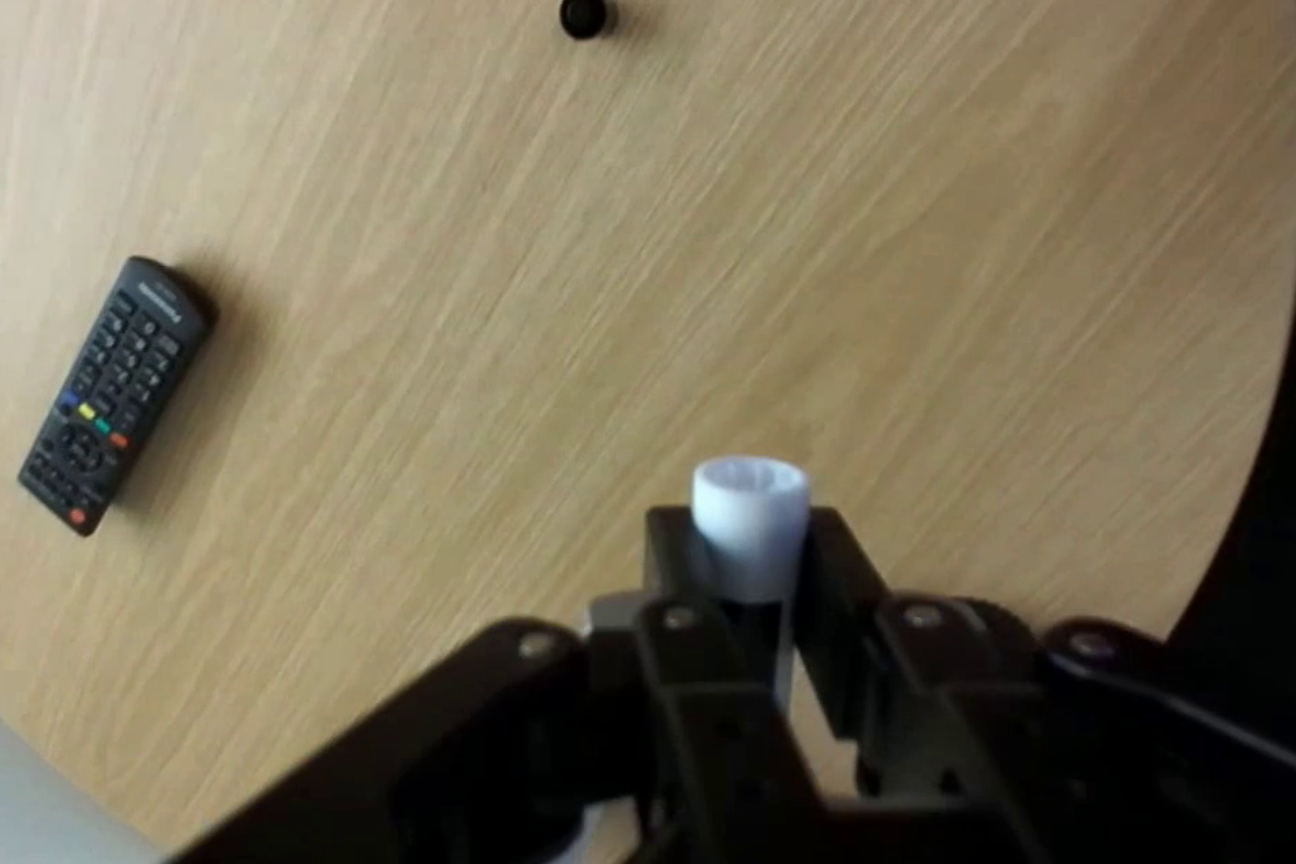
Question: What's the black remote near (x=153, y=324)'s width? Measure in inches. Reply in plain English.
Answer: Looks like 1.9 in.

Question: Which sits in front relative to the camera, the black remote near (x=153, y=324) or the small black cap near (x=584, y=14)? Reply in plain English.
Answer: The small black cap is in front.

